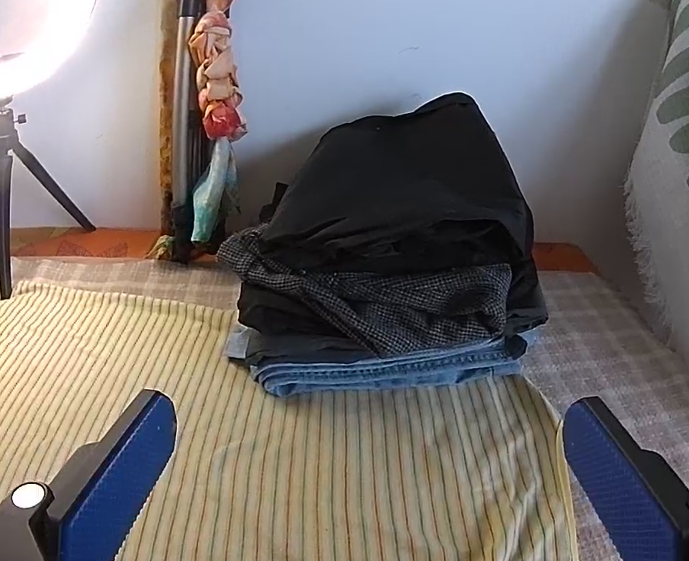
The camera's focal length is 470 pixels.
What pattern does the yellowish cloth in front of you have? Thin coloured stripes
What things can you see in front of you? A pile of folded clothes, a striped cloth, a checked cover, a tripod, a lit lamp and a knotted colourful fabric
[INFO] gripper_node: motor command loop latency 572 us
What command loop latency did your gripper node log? The gripper node logged a command loop latency of 572 us.
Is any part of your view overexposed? Yes, the glowing light at the top left is blown out to white.
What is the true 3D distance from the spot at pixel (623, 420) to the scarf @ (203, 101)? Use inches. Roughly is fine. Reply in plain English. In the real scene, the spot at pixel (623, 420) and the scarf @ (203, 101) are separated by 19 in, point to point.
